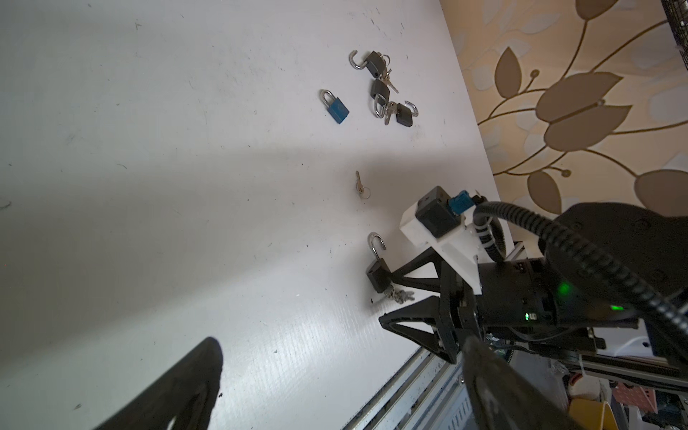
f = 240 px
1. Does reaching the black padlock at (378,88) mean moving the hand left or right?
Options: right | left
right
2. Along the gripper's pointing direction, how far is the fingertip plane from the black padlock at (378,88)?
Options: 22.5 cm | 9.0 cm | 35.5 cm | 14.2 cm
35.5 cm
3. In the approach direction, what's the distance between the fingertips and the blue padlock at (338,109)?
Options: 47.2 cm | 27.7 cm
27.7 cm
